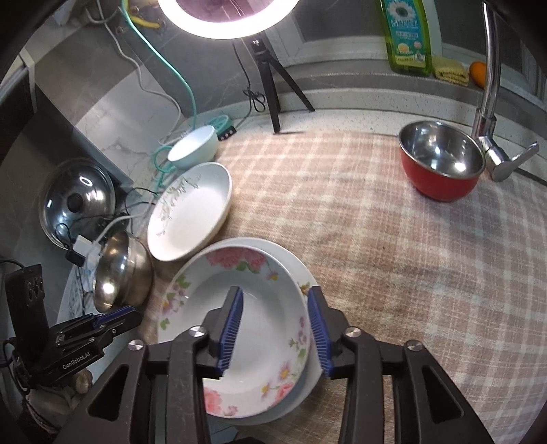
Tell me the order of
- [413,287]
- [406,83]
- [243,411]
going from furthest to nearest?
[406,83]
[413,287]
[243,411]

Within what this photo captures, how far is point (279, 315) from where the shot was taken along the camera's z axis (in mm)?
193

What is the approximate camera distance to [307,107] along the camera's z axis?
1.346 feet

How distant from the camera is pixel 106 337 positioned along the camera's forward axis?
0.136 metres

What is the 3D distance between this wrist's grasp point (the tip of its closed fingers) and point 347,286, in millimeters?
95

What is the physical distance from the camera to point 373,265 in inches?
7.54

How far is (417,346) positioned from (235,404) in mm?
167

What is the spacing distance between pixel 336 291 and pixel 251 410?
13.9 cm

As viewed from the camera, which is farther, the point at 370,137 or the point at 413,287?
the point at 370,137

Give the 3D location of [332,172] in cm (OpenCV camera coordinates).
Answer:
(7.6, -8.7, 26.6)

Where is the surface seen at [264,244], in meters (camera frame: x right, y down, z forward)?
(-0.011, 0.008, 0.220)

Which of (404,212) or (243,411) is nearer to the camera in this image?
(243,411)

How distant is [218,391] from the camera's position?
0.538 feet

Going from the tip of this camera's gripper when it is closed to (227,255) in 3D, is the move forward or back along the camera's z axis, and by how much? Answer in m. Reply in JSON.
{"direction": "forward", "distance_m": 0.093}

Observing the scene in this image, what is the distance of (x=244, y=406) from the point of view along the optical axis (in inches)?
5.55

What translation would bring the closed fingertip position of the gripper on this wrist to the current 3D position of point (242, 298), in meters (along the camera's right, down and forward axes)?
(-0.019, -0.003, -0.019)

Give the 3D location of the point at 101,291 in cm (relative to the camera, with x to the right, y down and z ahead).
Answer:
(-30.8, 9.6, 27.2)

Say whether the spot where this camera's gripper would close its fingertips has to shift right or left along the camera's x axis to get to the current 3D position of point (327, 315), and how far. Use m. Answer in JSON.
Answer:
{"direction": "right", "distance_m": 0.022}

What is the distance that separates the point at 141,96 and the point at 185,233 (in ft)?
1.707

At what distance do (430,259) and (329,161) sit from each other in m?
0.187

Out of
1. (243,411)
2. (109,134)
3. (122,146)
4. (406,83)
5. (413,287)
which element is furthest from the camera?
(122,146)

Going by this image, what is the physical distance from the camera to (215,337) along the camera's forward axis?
0.073 m

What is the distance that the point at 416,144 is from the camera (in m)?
0.196

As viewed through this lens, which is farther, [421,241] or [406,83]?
[406,83]

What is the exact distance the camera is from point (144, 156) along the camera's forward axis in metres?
0.529

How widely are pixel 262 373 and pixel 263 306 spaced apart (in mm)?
70

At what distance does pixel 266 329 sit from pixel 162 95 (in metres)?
0.730
